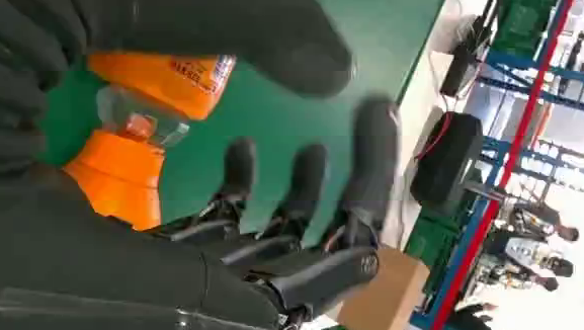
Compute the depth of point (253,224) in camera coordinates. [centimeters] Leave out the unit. 53.3
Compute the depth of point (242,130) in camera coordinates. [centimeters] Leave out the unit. 44.9
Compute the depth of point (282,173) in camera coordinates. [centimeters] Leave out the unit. 55.0
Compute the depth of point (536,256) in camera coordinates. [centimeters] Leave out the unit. 344.4
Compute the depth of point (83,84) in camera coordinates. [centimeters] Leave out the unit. 29.2
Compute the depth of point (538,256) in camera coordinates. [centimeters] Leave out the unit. 343.2
